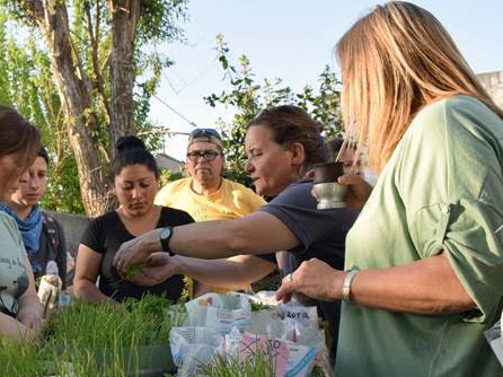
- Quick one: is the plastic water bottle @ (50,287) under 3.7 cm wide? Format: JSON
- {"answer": false}
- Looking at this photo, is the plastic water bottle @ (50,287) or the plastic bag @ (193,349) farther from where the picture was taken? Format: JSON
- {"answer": "plastic water bottle"}
